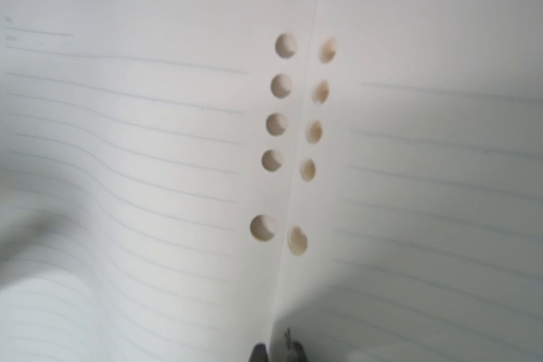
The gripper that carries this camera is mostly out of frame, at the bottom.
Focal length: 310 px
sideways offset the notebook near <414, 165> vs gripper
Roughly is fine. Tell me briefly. Around 33 mm to the right.
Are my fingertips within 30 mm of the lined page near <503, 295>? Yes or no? No
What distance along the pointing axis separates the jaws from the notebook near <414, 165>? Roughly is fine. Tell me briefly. About 6 mm, forward only.
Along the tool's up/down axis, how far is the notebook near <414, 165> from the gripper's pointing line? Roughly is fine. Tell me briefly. 58 mm up in the tool frame.
